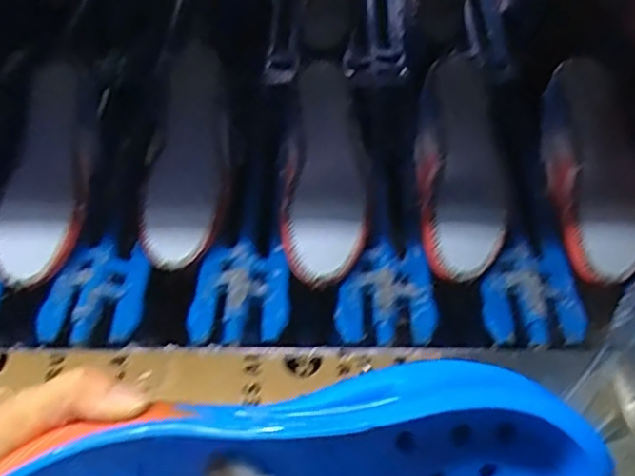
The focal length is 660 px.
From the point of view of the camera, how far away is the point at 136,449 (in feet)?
0.82

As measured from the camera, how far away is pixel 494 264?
0.67 m

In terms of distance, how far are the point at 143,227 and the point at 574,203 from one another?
43.7cm

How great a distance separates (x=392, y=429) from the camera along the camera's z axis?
0.26 metres

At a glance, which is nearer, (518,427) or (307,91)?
(518,427)

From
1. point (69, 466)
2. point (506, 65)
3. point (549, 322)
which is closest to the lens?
point (69, 466)

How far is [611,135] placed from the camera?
65.3 cm

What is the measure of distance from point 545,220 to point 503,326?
0.16m

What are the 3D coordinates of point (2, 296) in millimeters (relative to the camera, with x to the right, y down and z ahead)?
(-315, 59, 668)

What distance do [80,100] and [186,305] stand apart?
259 millimetres

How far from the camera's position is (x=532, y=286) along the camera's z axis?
0.64 meters

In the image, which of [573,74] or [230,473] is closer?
[230,473]

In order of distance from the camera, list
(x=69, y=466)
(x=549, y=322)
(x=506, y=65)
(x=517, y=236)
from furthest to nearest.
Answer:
1. (x=506, y=65)
2. (x=517, y=236)
3. (x=549, y=322)
4. (x=69, y=466)

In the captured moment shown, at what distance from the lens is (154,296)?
0.67 metres

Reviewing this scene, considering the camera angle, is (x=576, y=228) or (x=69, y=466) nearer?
(x=69, y=466)

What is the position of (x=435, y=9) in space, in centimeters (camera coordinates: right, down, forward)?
(15.5, -29.9, 85.7)

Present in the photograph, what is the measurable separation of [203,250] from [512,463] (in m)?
0.47

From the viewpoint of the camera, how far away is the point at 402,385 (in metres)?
0.26

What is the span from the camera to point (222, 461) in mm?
251

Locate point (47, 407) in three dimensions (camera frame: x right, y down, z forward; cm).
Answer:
(-10.3, 6.4, 25.3)

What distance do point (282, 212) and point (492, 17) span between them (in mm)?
508

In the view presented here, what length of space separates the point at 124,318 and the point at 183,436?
418 mm

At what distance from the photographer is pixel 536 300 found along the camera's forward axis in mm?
632
